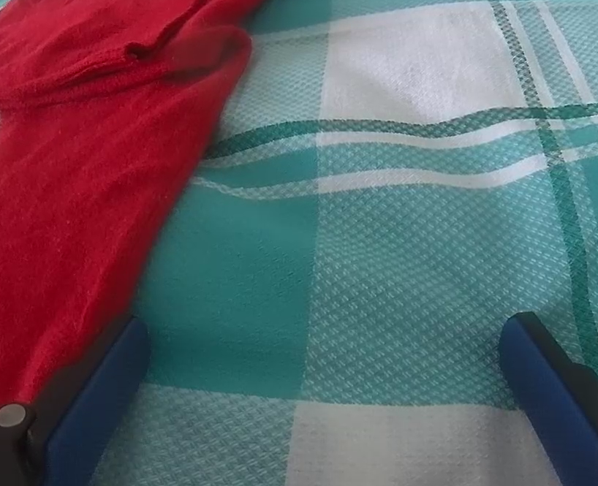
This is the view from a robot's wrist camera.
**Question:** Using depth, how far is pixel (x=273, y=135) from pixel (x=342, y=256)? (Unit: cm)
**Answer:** ~5.8 cm.

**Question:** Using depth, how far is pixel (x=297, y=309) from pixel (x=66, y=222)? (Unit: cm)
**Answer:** ~8.1 cm.

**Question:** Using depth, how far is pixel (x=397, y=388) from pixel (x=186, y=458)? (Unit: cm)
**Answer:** ~4.8 cm.

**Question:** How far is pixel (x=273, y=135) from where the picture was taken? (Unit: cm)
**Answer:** ~15.3 cm.

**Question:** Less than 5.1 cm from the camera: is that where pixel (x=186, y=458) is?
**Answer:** No.

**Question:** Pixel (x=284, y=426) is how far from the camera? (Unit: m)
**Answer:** ~0.090 m.

